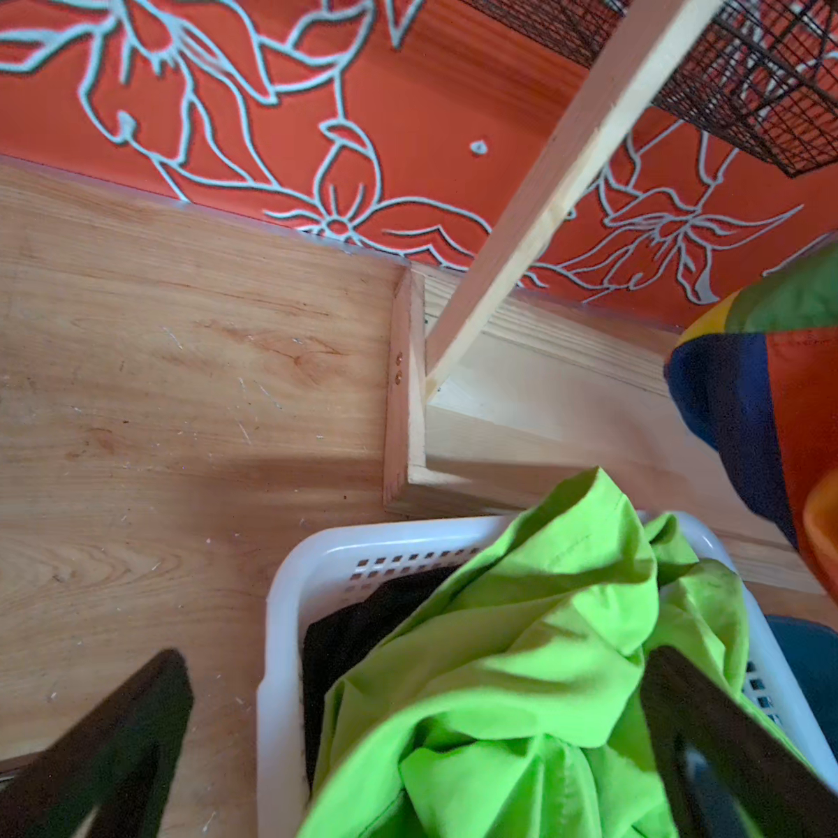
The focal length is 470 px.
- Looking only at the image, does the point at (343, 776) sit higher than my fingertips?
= no
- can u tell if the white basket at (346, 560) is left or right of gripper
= left
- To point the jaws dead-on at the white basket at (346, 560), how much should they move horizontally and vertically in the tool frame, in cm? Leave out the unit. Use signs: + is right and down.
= -3.5, 9.4
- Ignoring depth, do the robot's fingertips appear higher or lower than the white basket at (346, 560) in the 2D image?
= lower
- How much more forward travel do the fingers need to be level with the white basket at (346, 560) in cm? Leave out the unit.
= 12.6
